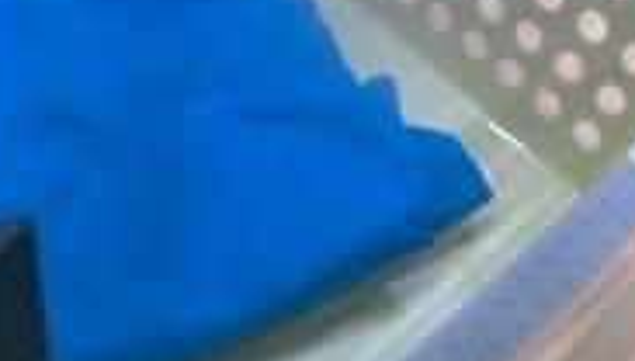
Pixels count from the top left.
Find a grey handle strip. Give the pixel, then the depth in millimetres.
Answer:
<494, 321>, 119 millimeters
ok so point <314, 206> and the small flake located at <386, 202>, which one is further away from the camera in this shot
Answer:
The camera can't see the small flake from here.
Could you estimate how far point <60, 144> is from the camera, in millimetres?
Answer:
Roughly 199 millimeters.
